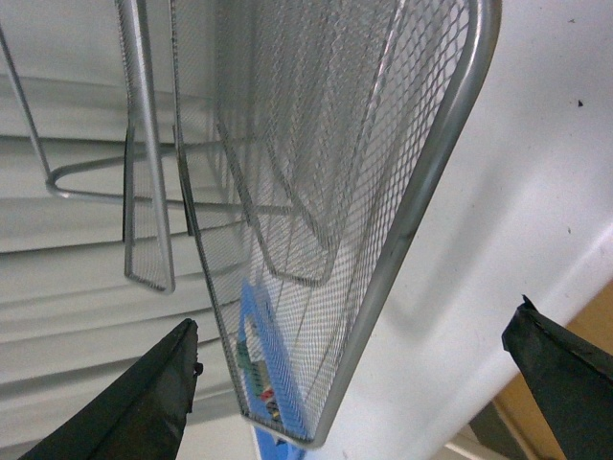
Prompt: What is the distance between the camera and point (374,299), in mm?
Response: 142

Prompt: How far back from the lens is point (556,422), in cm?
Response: 8.6

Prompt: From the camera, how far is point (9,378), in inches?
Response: 26.2

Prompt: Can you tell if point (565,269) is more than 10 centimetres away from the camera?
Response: yes

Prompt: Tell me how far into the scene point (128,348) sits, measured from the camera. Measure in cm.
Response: 74.4

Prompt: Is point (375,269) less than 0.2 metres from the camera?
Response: yes

